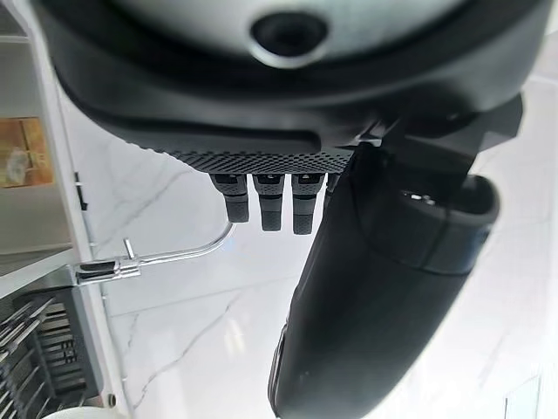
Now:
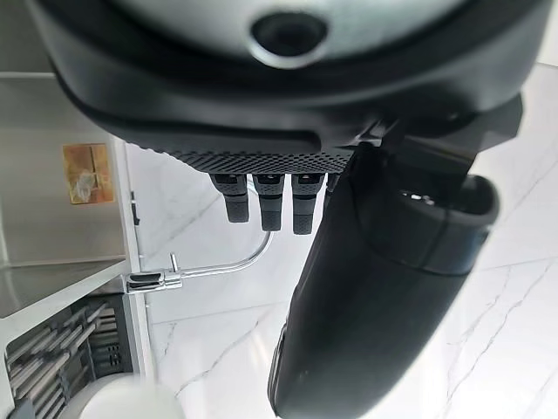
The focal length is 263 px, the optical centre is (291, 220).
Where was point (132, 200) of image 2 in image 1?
[77, 182]
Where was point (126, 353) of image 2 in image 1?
[83, 350]
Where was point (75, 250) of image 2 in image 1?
[11, 241]
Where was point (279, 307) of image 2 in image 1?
[250, 290]
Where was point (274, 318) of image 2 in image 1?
[247, 301]
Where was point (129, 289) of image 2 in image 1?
[79, 280]
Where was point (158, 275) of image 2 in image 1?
[112, 263]
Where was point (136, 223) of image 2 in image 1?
[83, 208]
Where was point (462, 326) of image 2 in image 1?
hidden
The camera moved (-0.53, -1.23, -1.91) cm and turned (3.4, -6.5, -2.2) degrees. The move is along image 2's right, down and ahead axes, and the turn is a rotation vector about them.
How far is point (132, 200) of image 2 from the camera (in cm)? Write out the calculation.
Match in image 1: (77, 182)
Lens distortion: small
Without the rotation = (77, 182) rotated by (-3.4, 6.5, 2.2) degrees = (125, 193)
Shift in x = 125 - 132 = -7 px, too small to triangulate
Depth by eye ≈ 60.4 cm
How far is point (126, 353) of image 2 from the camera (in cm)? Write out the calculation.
Match in image 1: (83, 350)
Lens distortion: small
Without the rotation = (83, 350) rotated by (-3.4, 6.5, 2.2) degrees = (118, 351)
Shift in x = 118 - 126 = -8 px, too small to triangulate
Depth by eye ≈ 48.6 cm
